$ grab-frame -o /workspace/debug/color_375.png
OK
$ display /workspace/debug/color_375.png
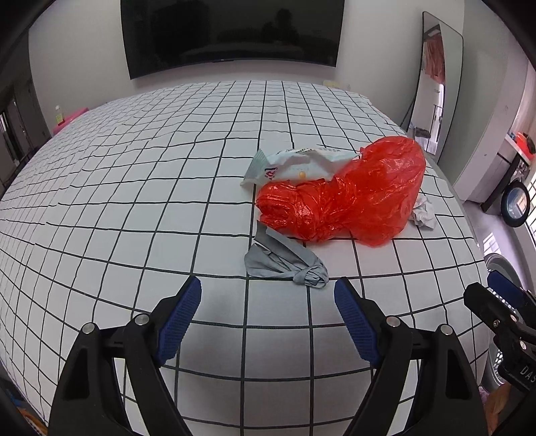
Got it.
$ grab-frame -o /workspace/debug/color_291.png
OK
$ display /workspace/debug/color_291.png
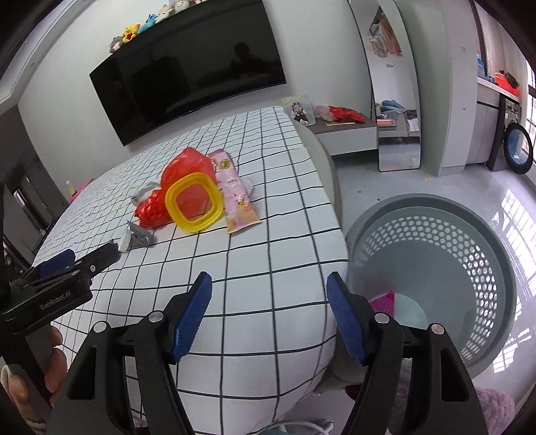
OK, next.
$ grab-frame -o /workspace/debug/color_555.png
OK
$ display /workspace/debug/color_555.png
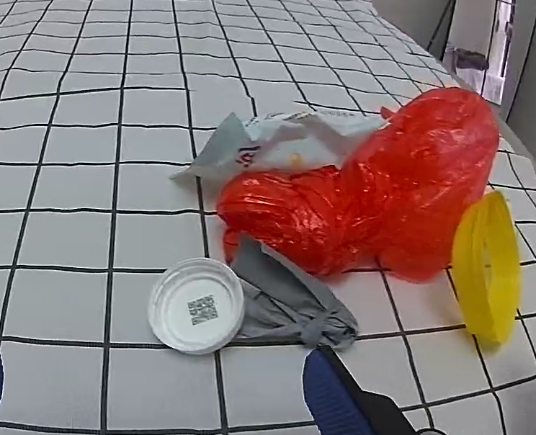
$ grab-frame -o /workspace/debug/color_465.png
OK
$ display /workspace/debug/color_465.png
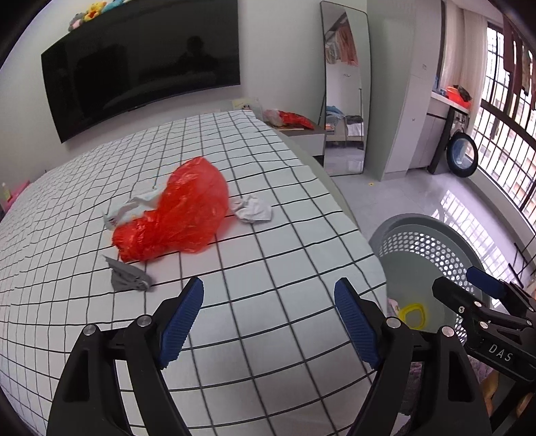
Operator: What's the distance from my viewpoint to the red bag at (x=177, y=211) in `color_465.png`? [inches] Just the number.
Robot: 7.6
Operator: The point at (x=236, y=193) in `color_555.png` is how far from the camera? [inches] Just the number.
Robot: 7.9
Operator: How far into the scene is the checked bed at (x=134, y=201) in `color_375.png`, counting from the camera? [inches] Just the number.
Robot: 7.9
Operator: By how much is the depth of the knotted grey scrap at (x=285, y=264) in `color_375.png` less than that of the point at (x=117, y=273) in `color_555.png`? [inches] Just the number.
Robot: 1.7
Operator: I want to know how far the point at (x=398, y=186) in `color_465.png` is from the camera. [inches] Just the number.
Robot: 62.4
